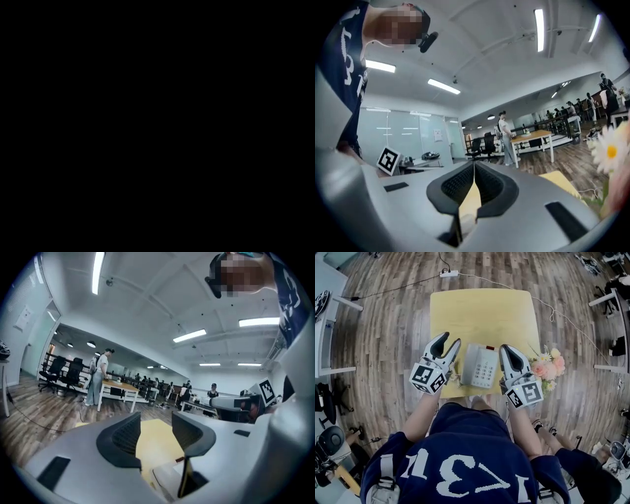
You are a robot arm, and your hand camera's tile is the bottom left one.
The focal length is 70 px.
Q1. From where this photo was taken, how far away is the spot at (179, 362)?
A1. 5.03m

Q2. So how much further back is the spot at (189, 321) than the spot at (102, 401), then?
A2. 0.42m

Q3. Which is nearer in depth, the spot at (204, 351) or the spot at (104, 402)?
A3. the spot at (104, 402)

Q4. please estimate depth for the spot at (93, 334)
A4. 2.04m

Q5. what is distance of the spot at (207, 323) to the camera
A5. 2.23m

